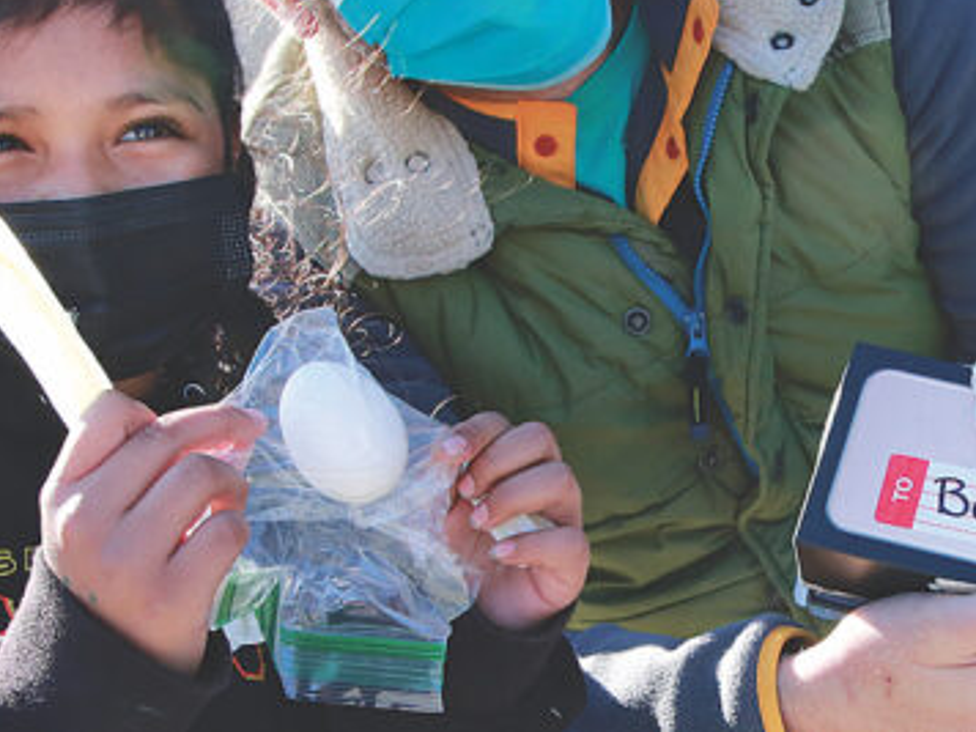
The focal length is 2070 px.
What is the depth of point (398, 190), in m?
0.955
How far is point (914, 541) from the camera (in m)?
0.711
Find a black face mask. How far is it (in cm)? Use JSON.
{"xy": [113, 267], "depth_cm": 80.9}
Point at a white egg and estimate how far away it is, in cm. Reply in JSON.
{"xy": [341, 431], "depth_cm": 72.9}
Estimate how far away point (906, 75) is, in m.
0.972
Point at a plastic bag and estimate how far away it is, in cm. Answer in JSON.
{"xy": [344, 555], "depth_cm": 77.4}
